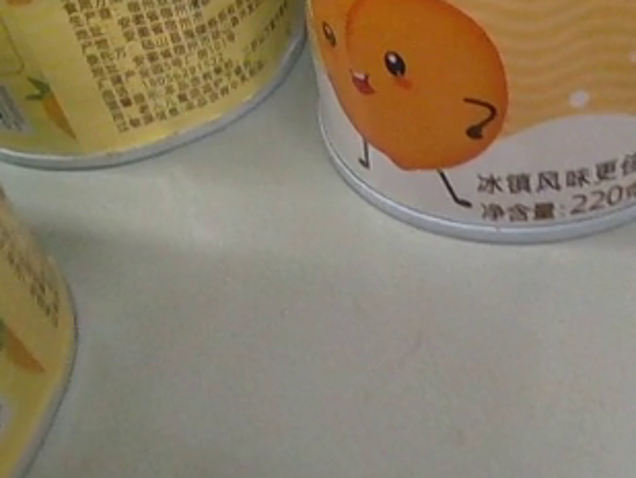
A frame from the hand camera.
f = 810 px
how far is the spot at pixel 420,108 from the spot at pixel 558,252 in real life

Approx. 3.3 centimetres.

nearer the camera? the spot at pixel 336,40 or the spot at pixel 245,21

The spot at pixel 336,40.

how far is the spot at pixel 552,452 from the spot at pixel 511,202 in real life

Approx. 3.7 centimetres.

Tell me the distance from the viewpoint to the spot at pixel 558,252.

Approx. 12.1 centimetres.

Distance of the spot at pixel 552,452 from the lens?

Approx. 10.0 centimetres.

